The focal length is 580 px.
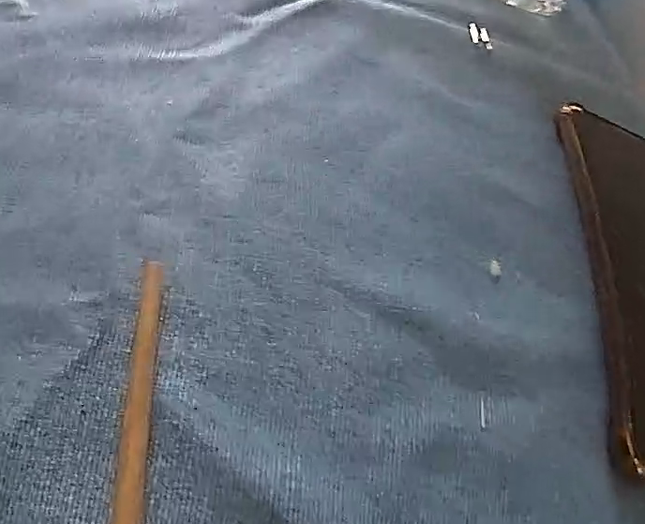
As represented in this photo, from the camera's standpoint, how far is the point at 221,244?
0.513 ft

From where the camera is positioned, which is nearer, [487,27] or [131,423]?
[131,423]

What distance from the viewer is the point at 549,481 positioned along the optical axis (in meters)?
0.147

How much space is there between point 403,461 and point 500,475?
0.098 ft

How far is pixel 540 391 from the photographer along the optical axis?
0.530ft

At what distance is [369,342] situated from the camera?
0.152 meters

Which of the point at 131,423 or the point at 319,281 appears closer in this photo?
the point at 131,423

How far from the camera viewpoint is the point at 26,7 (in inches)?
7.86

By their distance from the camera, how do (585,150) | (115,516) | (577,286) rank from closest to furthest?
(115,516), (577,286), (585,150)

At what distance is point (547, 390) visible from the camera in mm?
163

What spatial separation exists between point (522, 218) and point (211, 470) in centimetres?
13.8

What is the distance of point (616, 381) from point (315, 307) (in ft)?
0.338

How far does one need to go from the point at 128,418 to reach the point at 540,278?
0.137 meters

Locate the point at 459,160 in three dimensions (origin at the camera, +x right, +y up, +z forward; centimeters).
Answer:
(5.0, 3.8, 20.3)

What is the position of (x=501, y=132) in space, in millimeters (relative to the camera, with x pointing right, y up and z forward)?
(73, 54, 221)

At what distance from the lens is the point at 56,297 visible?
0.444 feet

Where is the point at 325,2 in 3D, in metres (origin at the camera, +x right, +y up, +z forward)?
(0.008, 0.116, 0.239)

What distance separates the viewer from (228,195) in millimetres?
166

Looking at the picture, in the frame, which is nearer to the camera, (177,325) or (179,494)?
(179,494)

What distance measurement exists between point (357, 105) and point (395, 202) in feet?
0.143

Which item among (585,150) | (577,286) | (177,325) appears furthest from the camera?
(585,150)

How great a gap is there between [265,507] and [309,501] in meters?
0.011

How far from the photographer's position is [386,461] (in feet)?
0.446
